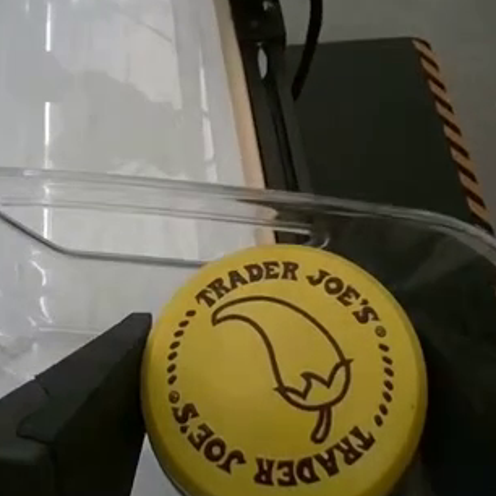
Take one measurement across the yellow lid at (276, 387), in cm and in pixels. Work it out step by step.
Physical size ~ 4.5 cm
Edge pixels: (143, 387), (427, 387)
Size in the image = 427 - 143 = 284 px
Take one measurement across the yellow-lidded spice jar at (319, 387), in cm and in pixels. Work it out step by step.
Physical size ~ 4.5 cm
Edge pixels: (141, 387), (427, 387)
Size in the image = 427 - 141 = 286 px
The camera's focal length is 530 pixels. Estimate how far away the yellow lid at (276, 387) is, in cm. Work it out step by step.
Distance = focal length * physical size / size in the image = 530 * 4.5 / 284 = 8.4 cm
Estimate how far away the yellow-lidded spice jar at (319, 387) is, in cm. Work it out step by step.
Distance = focal length * physical size / size in the image = 530 * 4.5 / 286 = 8.3 cm
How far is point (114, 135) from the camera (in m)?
0.23
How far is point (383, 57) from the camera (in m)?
1.27
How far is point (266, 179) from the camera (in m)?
0.23
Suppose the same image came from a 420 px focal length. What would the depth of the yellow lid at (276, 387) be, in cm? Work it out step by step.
Distance = focal length * physical size / size in the image = 420 * 4.5 / 284 = 6.7 cm
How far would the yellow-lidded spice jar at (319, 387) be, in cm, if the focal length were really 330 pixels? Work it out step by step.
Distance = focal length * physical size / size in the image = 330 * 4.5 / 286 = 5.2 cm
